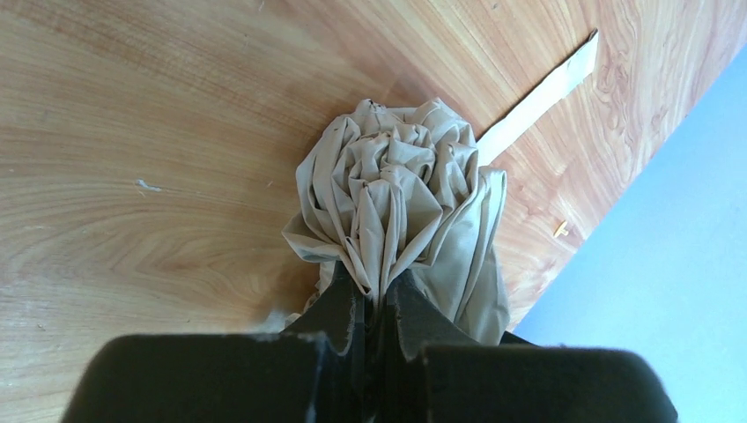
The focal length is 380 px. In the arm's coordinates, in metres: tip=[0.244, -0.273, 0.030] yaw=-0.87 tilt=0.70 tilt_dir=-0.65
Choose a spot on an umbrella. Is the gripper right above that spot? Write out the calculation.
Umbrella: at (388, 189)
Going straight down, the gripper lands at: (334, 218)
Offset right in the image ≈ -0.005 m (as if seen from straight overhead; perspective puts the point's pixel right of the landing spot)
Offset up in the image ≈ 0.046 m
Image right, in the arm's axes = (cos(yaw), sin(yaw)) = (cos(-0.87), sin(-0.87)) = (0.645, -0.764)
Image up, in the arm's axes = (-sin(yaw), cos(yaw)) = (0.764, 0.645)
Move = offset right * image right + offset up * image up = -0.005 * (0.645, -0.764) + 0.046 * (0.764, 0.645) = (0.032, 0.033) m
New position = tip + move = (0.244, -0.273) + (0.032, 0.033) = (0.276, -0.240) m
Length of the move = sqrt(0.032^2 + 0.033^2) = 0.046 m
Lined up (within 0.02 m)? 0.046 >= 0.02, so no
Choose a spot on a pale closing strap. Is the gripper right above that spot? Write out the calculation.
Pale closing strap: at (538, 98)
Going straight down, the gripper lands at: (334, 218)
Offset right in the image ≈ 0.147 m
Offset up in the image ≈ 0.013 m
Image right, in the arm's axes = (cos(yaw), sin(yaw)) = (cos(-0.87), sin(-0.87)) = (0.645, -0.764)
Image up, in the arm's axes = (-sin(yaw), cos(yaw)) = (0.764, 0.645)
Move = offset right * image right + offset up * image up = 0.147 * (0.645, -0.764) + 0.013 * (0.764, 0.645) = (0.105, -0.104) m
New position = tip + move = (0.244, -0.273) + (0.105, -0.104) = (0.349, -0.377) m
Length of the move = sqrt(0.105^2 + (-0.104)^2) = 0.148 m
Lined up (within 0.02 m)? 0.148 >= 0.02, so no
